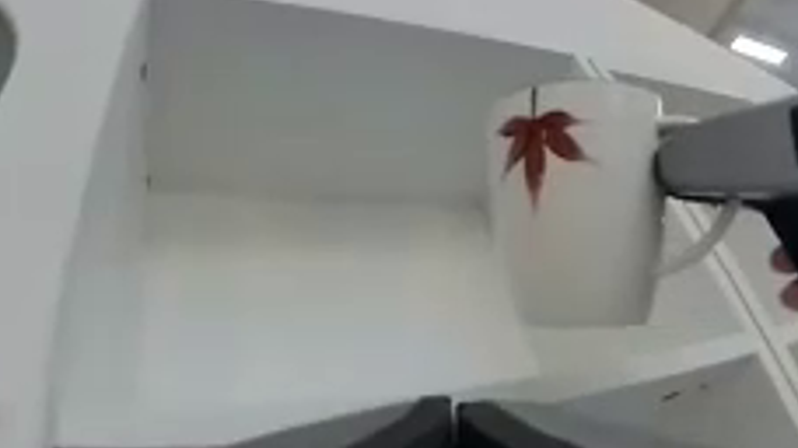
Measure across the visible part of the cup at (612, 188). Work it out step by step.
True size ≈ 9.4 cm
Edges: (606, 83), (620, 324)
Apparent size = √((620 − 606)² + (324 − 83)²) = 241 px
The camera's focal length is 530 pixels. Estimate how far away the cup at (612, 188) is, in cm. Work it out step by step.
Distance = focal length × true size ÷ apparent size = 530 × 9.4 ÷ 241 = 20.7 cm
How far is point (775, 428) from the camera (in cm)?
29.8
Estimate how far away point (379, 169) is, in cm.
57.3
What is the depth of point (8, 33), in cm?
26.3
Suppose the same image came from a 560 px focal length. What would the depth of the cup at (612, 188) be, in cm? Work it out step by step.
Distance = focal length × true size ÷ apparent size = 560 × 9.4 ÷ 241 = 21.8 cm
